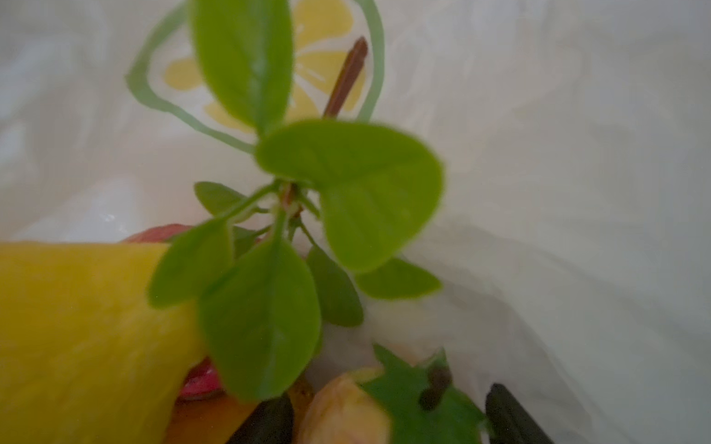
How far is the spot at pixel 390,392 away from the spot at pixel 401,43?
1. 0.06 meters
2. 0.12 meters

2

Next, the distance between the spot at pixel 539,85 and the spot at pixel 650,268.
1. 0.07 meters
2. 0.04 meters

1

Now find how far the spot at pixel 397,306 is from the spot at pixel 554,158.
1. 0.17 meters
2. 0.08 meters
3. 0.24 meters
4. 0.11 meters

2

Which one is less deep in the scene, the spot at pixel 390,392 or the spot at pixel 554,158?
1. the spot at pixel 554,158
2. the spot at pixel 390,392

2

